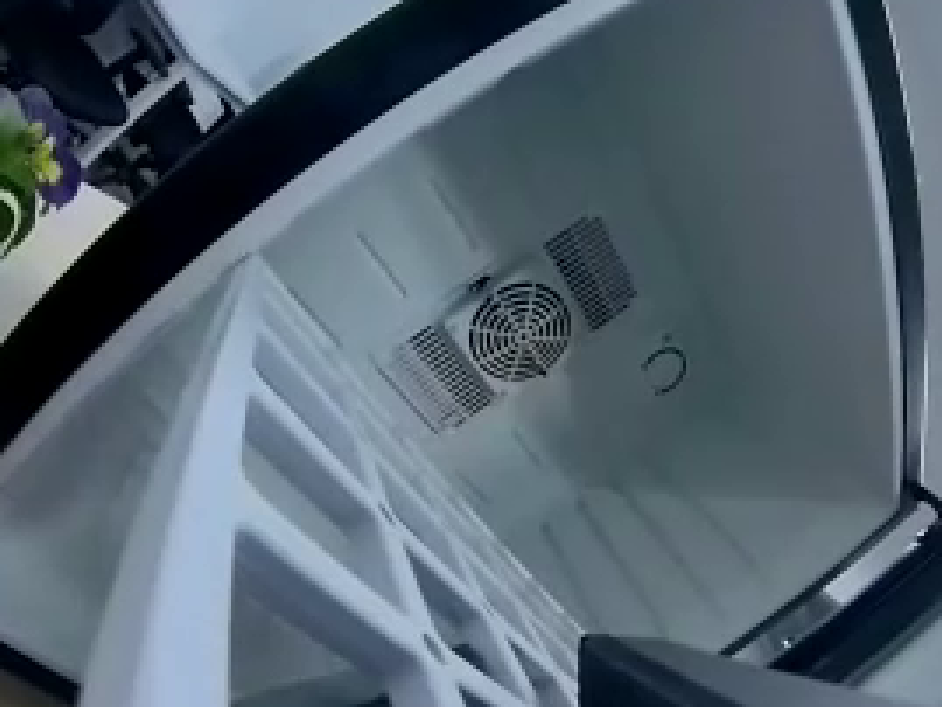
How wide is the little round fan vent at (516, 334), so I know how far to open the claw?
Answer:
3.3 inches
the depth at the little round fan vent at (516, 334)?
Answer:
15.6 inches
